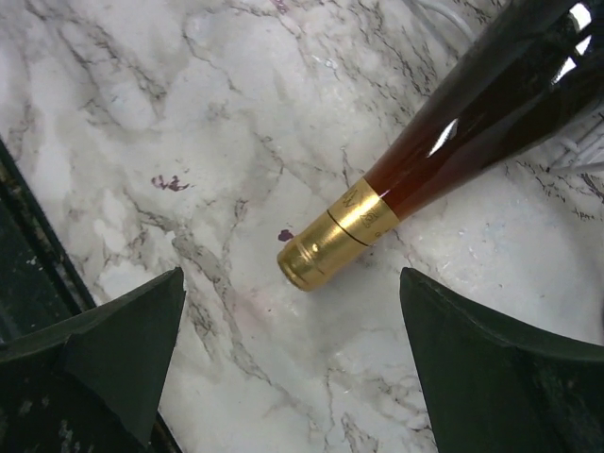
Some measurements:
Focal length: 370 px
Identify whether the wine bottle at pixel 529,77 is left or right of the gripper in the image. right
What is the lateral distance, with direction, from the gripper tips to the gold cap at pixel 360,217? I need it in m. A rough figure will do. right by 0.03
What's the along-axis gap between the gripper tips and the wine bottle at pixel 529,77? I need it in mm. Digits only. 64
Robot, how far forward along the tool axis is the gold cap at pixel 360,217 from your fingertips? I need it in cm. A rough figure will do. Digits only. 4
